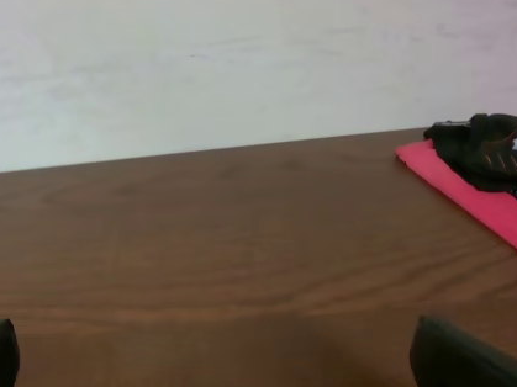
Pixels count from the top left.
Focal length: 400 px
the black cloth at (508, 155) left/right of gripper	Right.
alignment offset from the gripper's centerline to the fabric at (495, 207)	Right: 26.9 centimetres, down: 8.9 centimetres.
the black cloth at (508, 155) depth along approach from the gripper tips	31.1 centimetres.
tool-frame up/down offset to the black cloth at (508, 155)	Down: 5.0 centimetres.
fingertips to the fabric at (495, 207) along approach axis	27.2 centimetres.
